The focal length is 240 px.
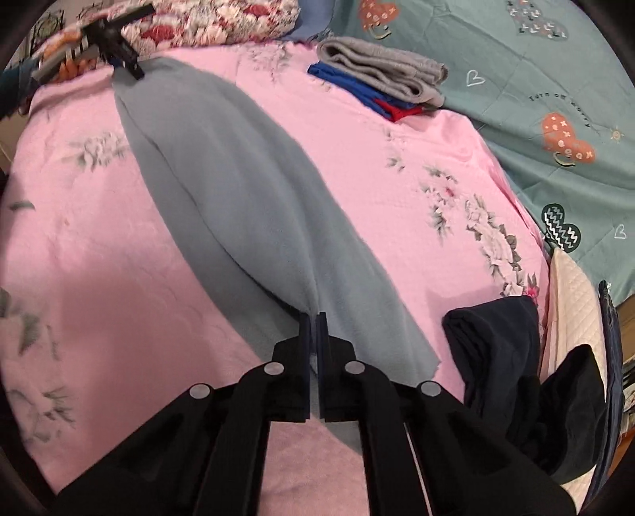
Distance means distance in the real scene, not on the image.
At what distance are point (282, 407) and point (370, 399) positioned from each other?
0.03 meters

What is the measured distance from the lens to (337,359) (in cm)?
8.6

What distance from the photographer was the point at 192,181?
175 millimetres

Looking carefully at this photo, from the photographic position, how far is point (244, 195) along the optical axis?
0.18 m

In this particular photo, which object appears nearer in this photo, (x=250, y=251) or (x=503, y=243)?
(x=250, y=251)

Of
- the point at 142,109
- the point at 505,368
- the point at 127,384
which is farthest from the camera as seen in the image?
the point at 142,109

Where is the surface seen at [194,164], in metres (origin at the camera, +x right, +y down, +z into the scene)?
(-0.104, -0.081, 0.183)

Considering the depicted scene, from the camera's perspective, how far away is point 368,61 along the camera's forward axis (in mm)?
343

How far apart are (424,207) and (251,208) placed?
0.23 metres

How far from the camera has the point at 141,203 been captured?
0.495ft

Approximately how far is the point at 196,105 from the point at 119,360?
10.97 inches

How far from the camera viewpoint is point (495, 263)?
0.969 feet

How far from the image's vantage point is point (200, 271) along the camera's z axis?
5.74 inches

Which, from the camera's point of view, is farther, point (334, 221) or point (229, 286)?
point (334, 221)

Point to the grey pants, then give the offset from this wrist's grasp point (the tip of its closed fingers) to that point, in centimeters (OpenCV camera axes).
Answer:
(246, 191), offset (-5.4, -8.9, 5.1)

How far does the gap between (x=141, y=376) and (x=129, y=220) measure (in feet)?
0.36

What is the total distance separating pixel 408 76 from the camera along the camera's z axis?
33.1cm

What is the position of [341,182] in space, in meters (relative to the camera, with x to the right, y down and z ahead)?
(0.030, -0.082, 0.255)
